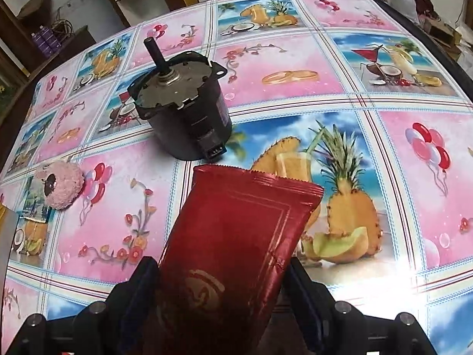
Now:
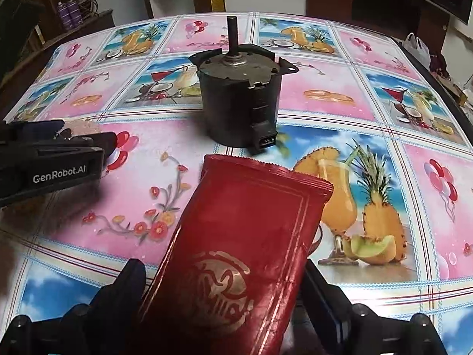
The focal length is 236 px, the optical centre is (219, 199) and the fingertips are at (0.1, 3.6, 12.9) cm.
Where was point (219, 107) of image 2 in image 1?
[163, 129]
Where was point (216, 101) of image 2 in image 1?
[159, 124]
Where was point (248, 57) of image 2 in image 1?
[182, 69]
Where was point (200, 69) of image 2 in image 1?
[138, 97]
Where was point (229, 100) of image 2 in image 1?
[167, 123]
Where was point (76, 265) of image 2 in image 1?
[80, 292]
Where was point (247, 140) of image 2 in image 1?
[200, 152]
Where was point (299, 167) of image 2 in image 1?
[257, 167]
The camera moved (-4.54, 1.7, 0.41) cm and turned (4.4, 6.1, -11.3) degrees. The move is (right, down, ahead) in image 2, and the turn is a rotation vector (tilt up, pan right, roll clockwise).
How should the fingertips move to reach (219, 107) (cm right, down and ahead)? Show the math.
In image 1: (163, 129)
Lens distortion: small
With the camera's turn undone = (163, 129) rotated by (-4.4, -6.1, 11.3) degrees = (151, 134)
Disparity in x = 151 - 219 = -68 px
Pixels from centre = 151 - 219 = -68 px
Depth = (focal length * move right - pixels from centre * move ahead) / disparity = (236 * (-4.54) - (-68) * 0.41) / (-68) = (-1071.44 - (-27.88)) / (-68) = -1043.56 / (-68) = 15.3 cm
Right of the camera ≈ 0.0 cm
Down from the camera ≈ -6.3 cm
Offset = (right, down, depth) - fingertips = (0.0, -6.3, 15.3) - (0.1, 3.6, 12.9) = (-0.1, -9.9, 2.4) cm
Would closing now pinch that exact spot? no
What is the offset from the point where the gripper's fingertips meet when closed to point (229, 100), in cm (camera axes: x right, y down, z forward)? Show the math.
In image 1: (167, 123)
Lens distortion: small
With the camera's turn undone = (167, 123) rotated by (-4.4, -6.1, 11.3) degrees = (156, 130)
Disparity in x = 156 - 229 = -73 px
Pixels from centre = 156 - 219 = -63 px
Depth = (focal length * move right - pixels from centre * move ahead) / disparity = (236 * (-4.54) - (-63) * 0.41) / (-73) = (-1071.44 - (-25.83)) / (-73) = -1045.61 / (-73) = 14.3 cm
Right of the camera ≈ 0.6 cm
Down from the camera ≈ -6.3 cm
Offset = (right, down, depth) - fingertips = (0.6, -6.3, 14.3) - (0.1, 3.6, 12.9) = (0.5, -9.9, 1.4) cm
Would closing now pinch that exact spot? no
